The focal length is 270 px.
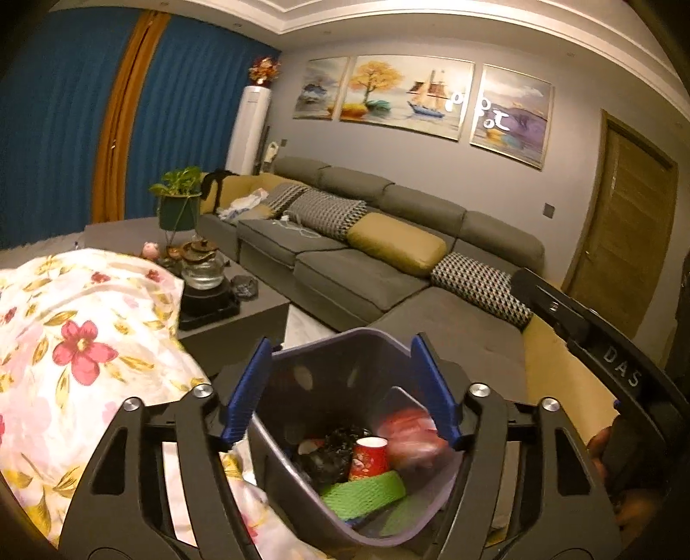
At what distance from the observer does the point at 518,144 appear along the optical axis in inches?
57.36

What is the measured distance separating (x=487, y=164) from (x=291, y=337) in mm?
1807

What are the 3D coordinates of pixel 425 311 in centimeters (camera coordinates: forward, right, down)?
(114.9, 37.5, 16.6)

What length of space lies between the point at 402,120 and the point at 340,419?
7.367 feet

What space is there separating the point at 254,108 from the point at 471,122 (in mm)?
2268

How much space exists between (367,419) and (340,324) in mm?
982

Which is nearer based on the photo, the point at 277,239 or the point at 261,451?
the point at 261,451

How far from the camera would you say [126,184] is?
73.28 inches

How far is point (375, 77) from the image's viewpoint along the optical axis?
1944 mm

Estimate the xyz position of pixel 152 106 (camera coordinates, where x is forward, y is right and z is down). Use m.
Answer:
(1.699, -1.918, -1.704)

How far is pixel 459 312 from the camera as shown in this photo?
1.221m

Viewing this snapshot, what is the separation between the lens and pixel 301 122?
2.526m

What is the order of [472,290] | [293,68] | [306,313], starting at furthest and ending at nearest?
[293,68], [306,313], [472,290]

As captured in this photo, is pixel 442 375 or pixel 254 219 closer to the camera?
pixel 442 375

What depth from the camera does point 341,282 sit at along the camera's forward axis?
1.345 m

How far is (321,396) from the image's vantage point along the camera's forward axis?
1.121ft

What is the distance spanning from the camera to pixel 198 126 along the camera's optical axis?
2.237 metres
